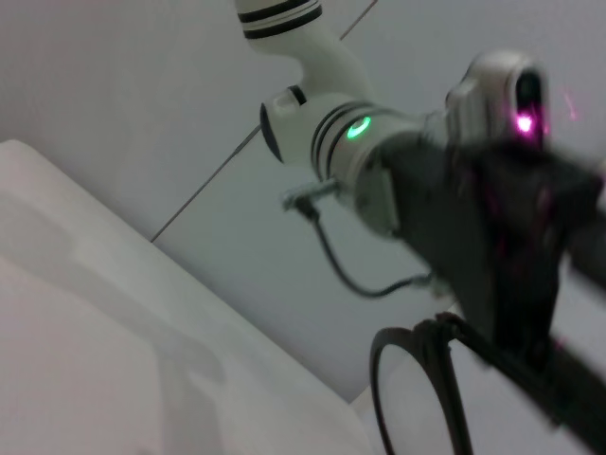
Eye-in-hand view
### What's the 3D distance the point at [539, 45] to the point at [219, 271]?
The segment joining the point at [539, 45] and the point at [219, 271] has a length of 51.9 centimeters.

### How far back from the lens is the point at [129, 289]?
The distance between the lens and the point at [129, 289] is 59.8 centimeters.

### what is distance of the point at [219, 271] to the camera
The depth of the point at [219, 271] is 78.5 centimeters.

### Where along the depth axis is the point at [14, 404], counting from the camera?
The point at [14, 404] sits 34.9 centimeters from the camera.

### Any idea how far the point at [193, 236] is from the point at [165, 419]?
Between the point at [193, 236] and the point at [165, 419], the distance is 33.1 centimeters.

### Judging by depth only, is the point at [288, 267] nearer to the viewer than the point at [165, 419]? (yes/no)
no

